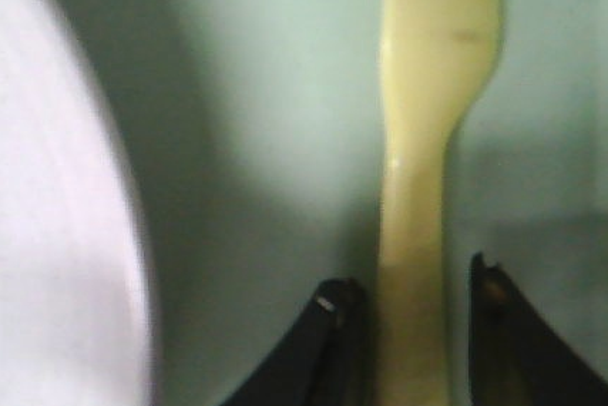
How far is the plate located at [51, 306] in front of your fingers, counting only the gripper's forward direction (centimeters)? 1.1
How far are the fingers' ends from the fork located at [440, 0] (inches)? 2.2
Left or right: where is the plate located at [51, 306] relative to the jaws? left
